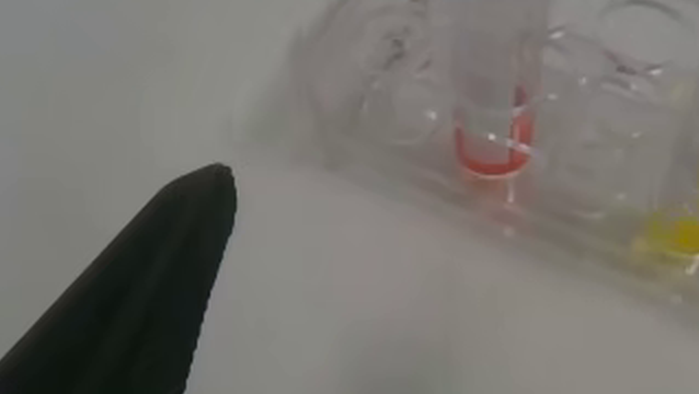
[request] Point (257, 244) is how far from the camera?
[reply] Somewhere near 28.8 centimetres.
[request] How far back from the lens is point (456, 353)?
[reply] It's 25.3 centimetres away.
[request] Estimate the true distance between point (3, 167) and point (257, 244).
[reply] Looks like 12.1 centimetres.
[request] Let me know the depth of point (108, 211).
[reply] The depth is 30.5 centimetres.
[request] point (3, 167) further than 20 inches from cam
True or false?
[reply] False
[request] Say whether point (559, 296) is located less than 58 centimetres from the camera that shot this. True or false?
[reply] True
